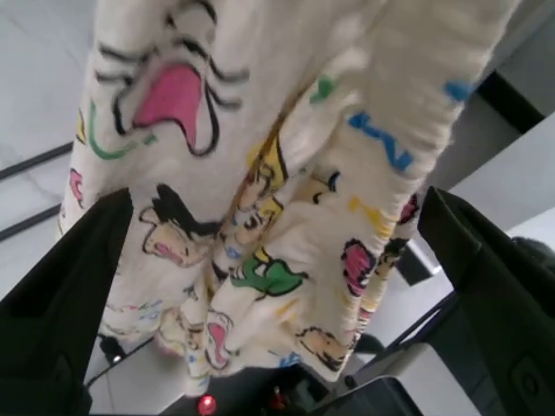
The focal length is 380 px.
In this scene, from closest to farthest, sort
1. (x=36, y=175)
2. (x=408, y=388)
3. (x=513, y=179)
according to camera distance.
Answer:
(x=408, y=388) → (x=513, y=179) → (x=36, y=175)

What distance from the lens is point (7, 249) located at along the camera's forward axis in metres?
0.76

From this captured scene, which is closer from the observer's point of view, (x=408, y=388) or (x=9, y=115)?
(x=408, y=388)

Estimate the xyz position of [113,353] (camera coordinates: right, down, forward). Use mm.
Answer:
(-242, 216, 542)

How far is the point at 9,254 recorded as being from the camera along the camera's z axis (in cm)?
75.8

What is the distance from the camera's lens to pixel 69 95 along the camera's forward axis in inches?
38.33

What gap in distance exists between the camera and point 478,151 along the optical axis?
1292 millimetres

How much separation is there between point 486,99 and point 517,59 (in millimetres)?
182

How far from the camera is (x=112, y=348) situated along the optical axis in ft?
1.80

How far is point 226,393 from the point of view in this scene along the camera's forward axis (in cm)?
53.4

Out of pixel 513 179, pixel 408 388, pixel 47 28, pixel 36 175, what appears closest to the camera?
pixel 408 388

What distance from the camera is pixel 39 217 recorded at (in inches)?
31.74

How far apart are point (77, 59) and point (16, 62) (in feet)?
0.51

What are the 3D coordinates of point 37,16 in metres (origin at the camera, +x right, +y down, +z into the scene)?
(-0.707, -0.566, 1.062)

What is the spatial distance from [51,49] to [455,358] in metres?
1.19

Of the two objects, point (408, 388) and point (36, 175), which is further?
point (36, 175)

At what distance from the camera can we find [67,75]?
1000mm

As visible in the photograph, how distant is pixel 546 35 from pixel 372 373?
1210mm

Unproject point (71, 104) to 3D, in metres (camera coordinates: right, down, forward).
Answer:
(-0.542, -0.274, 0.960)

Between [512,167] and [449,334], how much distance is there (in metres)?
0.38

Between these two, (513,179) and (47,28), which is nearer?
(513,179)

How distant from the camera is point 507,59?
1227mm
